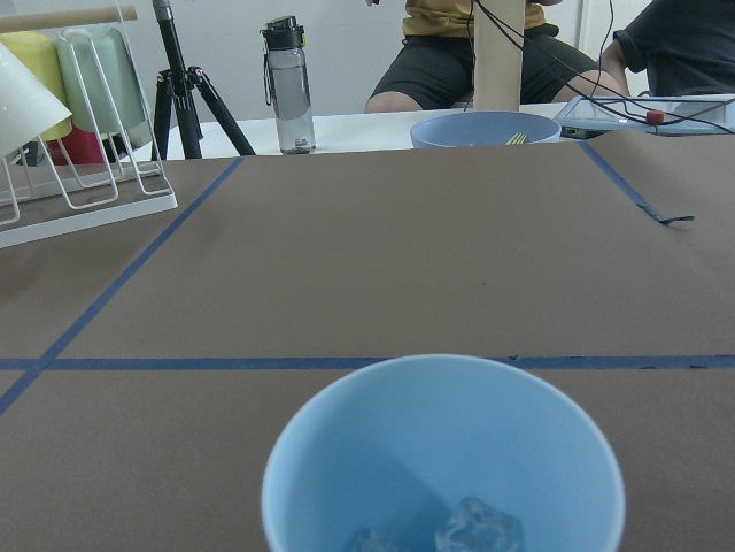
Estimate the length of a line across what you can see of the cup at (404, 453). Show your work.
Actual size: about 8.0 cm
Endpoints: (271, 453), (612, 453)
Apparent size = 612 - 271 = 341 px
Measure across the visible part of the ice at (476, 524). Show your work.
Actual size: about 2.2 cm
Endpoints: (446, 524), (520, 524)
Apparent size = 520 - 446 = 74 px
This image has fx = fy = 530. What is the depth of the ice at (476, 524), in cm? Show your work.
Depth = focal length * actual size / apparent size = 530 * 2.2 / 74 = 15.8 cm
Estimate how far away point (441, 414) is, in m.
0.152
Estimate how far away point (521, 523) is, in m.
0.154
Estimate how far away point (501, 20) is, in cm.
107.5
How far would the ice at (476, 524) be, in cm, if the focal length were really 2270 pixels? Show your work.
Depth = focal length * actual size / apparent size = 2270 * 2.2 / 74 = 67.5 cm
